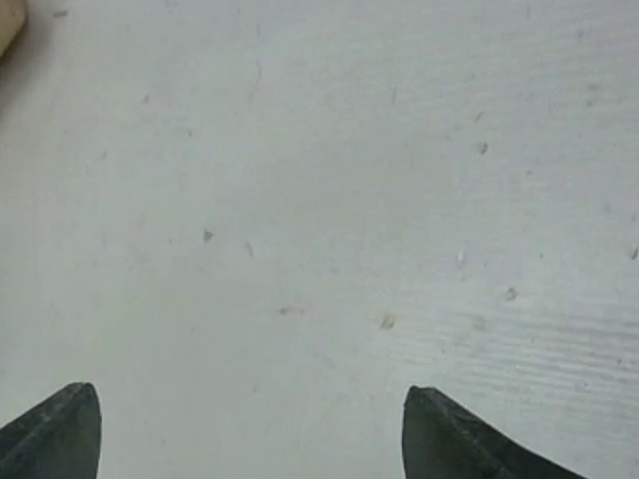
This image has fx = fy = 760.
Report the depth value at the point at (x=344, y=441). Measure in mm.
I'd say 262 mm.
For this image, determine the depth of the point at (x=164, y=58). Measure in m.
About 0.37 m.
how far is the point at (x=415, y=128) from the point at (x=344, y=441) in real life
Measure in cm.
Best guess: 11 cm.
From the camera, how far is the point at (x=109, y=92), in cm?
Depth: 38 cm.
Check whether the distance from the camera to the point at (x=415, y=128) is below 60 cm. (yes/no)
yes
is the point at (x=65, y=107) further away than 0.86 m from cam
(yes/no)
no
